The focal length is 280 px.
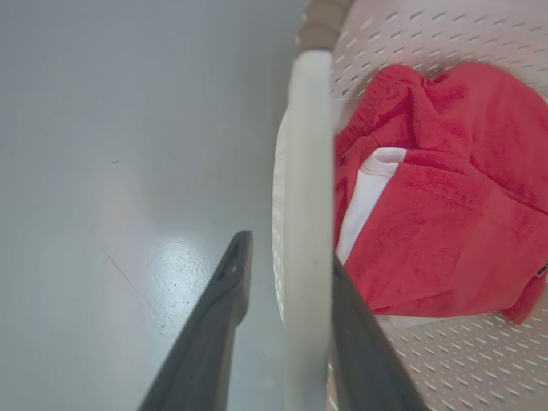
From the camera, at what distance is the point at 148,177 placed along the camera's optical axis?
8.17 inches

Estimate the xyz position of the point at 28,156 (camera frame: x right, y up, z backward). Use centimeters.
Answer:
(-17.5, 3.5, -19.6)

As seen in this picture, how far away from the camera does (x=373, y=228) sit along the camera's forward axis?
0.163 meters

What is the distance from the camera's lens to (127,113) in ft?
0.662

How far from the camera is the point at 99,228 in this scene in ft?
0.668

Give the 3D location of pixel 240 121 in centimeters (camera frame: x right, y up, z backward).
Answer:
(-2.5, 6.2, -20.6)

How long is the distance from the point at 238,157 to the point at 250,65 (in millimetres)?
67

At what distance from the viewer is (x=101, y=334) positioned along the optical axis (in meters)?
0.208

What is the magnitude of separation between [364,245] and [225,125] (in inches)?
5.12

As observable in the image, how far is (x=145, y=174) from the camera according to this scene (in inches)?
8.16

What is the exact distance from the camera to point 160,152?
20.7cm

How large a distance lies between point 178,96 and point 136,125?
37mm

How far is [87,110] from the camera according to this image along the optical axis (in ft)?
0.649

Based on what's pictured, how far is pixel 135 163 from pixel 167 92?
0.057 m

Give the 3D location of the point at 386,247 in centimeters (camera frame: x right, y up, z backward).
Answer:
(6.6, -2.5, -16.3)

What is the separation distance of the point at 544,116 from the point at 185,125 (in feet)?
0.791

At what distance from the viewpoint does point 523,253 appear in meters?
0.172

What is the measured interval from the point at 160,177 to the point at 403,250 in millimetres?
173
